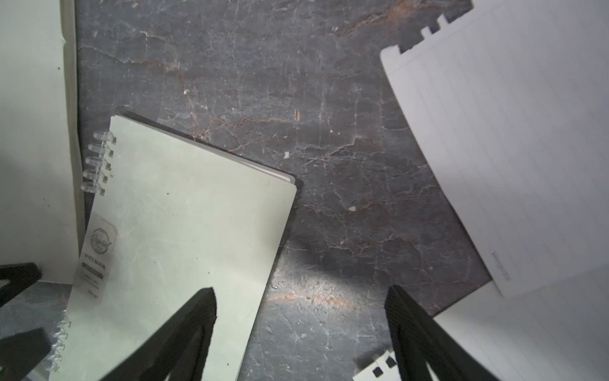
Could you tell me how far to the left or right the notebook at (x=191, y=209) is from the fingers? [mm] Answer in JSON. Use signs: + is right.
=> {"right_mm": -79}
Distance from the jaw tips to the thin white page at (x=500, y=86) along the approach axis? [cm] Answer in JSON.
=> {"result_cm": 6.3}
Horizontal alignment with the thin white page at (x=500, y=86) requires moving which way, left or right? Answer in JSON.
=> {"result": "right"}
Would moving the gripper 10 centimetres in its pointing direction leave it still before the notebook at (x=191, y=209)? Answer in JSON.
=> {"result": false}
